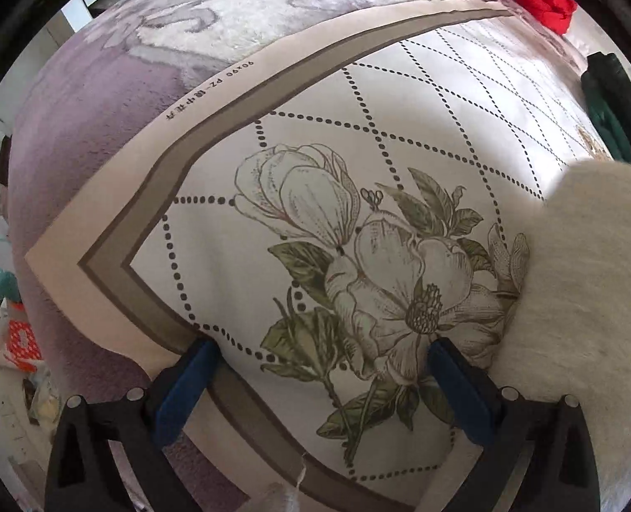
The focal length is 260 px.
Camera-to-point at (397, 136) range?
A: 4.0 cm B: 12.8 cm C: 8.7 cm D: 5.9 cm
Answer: B
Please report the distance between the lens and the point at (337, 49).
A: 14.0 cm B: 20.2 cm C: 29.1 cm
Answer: A
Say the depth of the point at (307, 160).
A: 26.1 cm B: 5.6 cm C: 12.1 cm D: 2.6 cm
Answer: C
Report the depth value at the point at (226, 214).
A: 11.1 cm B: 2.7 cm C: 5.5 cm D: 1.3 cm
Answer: A
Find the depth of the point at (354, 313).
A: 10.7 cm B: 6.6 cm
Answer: A
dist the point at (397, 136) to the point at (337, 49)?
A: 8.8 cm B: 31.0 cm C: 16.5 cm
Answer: A
